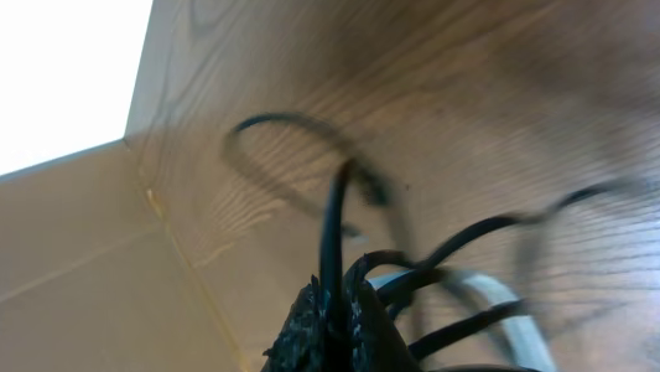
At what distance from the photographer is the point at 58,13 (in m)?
0.491

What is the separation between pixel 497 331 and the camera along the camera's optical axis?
341 mm

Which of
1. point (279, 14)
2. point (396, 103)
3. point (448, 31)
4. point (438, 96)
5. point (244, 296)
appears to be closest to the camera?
point (448, 31)

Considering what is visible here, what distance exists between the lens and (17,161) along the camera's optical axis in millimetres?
772

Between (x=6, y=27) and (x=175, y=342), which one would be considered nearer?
(x=6, y=27)

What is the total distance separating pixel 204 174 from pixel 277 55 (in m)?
0.308

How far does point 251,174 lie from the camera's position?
537 millimetres

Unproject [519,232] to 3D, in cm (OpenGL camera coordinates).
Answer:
(13.6, -3.3, -29.0)

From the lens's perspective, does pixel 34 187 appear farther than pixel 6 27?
Yes

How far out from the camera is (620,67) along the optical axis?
0.690ft

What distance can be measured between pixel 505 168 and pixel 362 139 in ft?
0.430

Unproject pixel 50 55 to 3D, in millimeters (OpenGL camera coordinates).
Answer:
(-395, 184, -552)

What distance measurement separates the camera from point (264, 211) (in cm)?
54.9

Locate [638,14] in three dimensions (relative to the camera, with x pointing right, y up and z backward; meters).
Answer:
(0.154, 0.085, -0.197)

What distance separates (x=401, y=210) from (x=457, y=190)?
0.065 m

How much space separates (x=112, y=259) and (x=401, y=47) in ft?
2.540

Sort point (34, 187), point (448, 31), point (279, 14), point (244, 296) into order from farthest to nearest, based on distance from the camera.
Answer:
point (34, 187), point (244, 296), point (279, 14), point (448, 31)

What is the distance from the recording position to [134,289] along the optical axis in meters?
0.831

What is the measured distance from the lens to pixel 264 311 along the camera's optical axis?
68.2cm

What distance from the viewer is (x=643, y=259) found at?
9.43 inches

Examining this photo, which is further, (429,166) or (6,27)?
(6,27)

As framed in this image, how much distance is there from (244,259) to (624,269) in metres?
0.527
